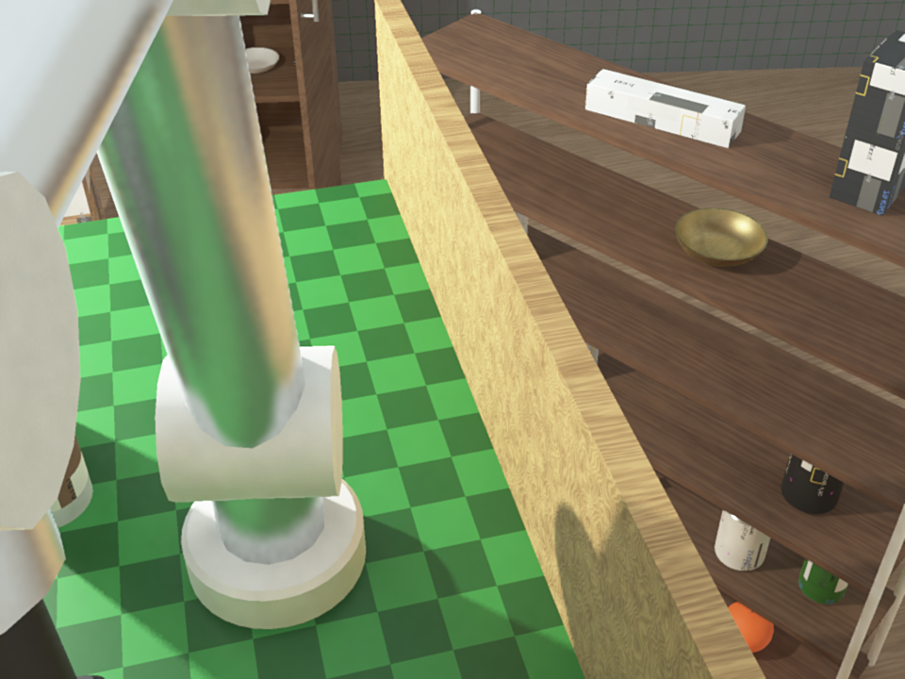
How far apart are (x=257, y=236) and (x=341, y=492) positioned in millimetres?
262

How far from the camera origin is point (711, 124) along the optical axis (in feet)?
4.262

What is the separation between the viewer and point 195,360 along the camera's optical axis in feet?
1.679

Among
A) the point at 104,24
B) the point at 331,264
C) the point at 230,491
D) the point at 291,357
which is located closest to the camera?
the point at 104,24

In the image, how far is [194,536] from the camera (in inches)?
25.95

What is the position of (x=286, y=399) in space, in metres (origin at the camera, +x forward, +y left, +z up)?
(0.558, 0.084, -0.030)

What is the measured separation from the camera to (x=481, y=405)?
779mm

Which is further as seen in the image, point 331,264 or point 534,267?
point 331,264

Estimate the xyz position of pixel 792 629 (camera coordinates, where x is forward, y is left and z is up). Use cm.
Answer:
(155.3, -48.0, -40.9)

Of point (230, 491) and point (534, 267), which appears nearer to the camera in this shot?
point (230, 491)

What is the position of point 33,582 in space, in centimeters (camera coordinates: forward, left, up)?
(27.5, 10.5, -6.1)

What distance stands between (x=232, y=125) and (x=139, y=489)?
39.0 cm

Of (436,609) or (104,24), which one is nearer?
(104,24)

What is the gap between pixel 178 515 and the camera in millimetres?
717

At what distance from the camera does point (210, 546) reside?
653 millimetres

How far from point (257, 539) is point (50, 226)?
1.240ft

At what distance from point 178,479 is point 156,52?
27.4cm

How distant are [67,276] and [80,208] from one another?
1983mm

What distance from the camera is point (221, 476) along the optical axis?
1.900 feet

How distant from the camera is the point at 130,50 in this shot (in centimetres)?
31.4

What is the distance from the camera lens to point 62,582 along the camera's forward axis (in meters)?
0.677

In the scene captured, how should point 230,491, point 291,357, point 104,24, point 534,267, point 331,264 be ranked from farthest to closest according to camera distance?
point 331,264, point 534,267, point 230,491, point 291,357, point 104,24

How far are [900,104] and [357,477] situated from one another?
72.2cm
